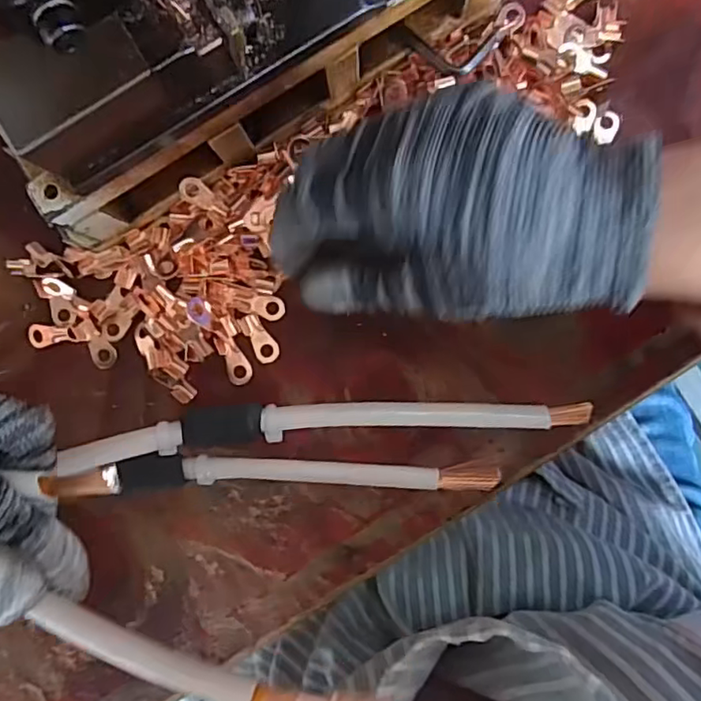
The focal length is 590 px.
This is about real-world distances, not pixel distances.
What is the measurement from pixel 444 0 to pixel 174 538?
10.99 inches

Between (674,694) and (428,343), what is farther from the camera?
(428,343)

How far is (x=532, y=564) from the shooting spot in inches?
12.95

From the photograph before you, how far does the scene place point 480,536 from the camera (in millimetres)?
341

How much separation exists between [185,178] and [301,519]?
0.169 metres

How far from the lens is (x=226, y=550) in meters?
0.287

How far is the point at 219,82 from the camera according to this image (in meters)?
0.208

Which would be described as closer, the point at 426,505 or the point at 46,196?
the point at 46,196

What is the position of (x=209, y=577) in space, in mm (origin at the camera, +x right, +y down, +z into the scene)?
(-68, 110, 287)

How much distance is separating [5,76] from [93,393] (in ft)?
0.490

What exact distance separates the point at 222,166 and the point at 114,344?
0.326 ft

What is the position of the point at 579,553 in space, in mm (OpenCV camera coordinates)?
(128, 114, 332)

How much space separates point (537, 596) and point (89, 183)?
297 mm

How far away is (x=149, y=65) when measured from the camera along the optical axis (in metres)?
0.181

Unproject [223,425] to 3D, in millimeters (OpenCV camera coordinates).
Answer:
(-47, 27, 218)

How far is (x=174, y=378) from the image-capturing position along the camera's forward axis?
282mm

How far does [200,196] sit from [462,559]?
0.248 meters

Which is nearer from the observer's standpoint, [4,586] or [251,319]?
[4,586]

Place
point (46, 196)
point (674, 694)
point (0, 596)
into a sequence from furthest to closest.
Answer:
point (46, 196) > point (674, 694) > point (0, 596)

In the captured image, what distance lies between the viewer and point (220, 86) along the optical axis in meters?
0.209

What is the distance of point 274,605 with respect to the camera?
0.287 meters

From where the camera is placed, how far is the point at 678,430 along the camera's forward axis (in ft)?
1.510

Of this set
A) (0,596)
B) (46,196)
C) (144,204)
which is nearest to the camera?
(0,596)
